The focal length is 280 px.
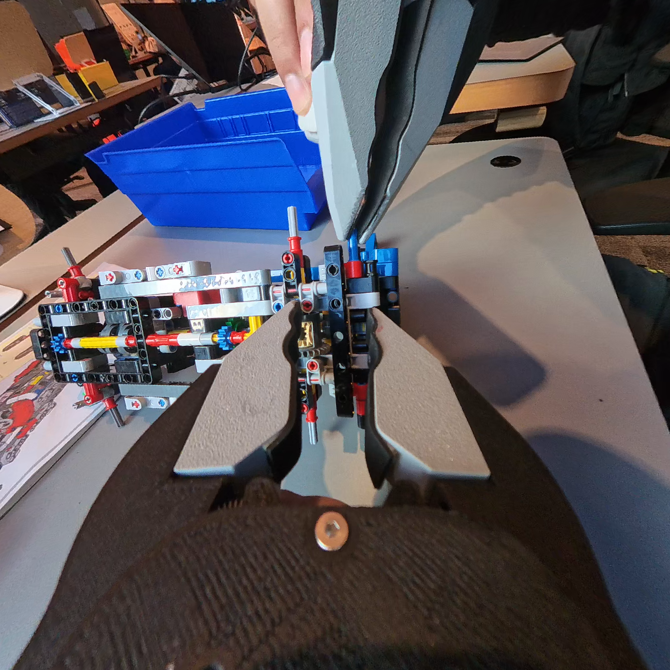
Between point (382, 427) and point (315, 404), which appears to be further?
point (315, 404)

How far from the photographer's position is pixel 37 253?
43.3cm

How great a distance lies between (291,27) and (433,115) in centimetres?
7.2

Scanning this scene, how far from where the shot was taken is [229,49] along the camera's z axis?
696 millimetres

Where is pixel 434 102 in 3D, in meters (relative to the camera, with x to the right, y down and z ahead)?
(0.044, -0.102, 0.123)

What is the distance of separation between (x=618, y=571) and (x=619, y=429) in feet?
0.22

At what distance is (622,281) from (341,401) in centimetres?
38.0

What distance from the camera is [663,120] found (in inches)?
27.83

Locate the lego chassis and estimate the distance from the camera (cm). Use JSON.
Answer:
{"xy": [217, 319], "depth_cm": 17.0}

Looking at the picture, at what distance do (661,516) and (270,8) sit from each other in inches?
11.19

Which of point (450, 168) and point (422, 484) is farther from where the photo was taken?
point (450, 168)

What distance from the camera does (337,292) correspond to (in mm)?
135

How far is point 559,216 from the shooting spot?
0.906ft

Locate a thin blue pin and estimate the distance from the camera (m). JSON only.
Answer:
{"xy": [352, 243], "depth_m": 0.138}

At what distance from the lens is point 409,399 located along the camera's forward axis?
0.267ft

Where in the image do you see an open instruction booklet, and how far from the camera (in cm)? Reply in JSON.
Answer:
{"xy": [25, 417], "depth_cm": 22.5}

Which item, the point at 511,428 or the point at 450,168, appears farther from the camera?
the point at 450,168

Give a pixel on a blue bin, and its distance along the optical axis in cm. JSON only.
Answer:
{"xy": [217, 174], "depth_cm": 30.7}

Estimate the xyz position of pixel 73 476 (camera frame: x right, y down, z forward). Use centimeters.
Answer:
(-17.8, 9.6, 19.1)

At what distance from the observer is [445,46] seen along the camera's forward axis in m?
0.12

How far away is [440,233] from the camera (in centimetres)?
29.3

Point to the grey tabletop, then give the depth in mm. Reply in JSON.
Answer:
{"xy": [507, 290], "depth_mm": 229}
